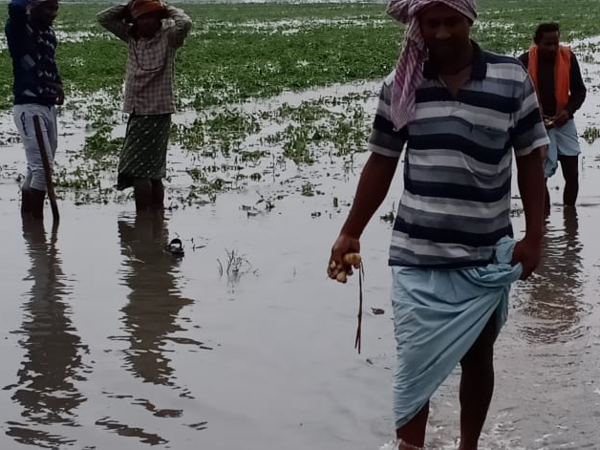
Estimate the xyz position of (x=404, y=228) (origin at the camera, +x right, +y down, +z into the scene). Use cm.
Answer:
(36, 1, 408)

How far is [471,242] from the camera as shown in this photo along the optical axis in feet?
13.2

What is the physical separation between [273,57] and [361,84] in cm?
592

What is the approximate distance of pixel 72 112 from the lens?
1657 centimetres

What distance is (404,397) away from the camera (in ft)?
13.8

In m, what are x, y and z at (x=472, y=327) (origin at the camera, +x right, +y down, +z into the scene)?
(0.60, 0.35, 4.11)

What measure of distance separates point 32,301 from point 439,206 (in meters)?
3.69

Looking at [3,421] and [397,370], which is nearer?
[397,370]

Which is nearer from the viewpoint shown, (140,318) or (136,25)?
(140,318)

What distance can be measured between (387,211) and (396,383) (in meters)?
5.29

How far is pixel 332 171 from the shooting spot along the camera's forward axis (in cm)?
1141

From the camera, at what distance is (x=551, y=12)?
50460mm

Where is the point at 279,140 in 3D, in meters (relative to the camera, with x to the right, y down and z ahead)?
(-0.23, -0.94, 13.38)

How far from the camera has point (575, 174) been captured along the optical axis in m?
9.45

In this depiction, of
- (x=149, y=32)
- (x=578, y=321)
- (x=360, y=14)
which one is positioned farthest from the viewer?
(x=360, y=14)

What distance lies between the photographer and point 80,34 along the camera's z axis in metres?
37.1

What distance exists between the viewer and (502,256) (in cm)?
411

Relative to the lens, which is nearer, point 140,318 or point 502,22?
point 140,318

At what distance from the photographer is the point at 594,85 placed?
1964 centimetres

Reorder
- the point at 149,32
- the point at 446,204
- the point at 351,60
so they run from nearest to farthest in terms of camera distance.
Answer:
the point at 446,204
the point at 149,32
the point at 351,60

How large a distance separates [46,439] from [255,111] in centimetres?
1168

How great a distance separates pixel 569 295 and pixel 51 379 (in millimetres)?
2994

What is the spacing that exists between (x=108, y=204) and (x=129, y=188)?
0.51 m
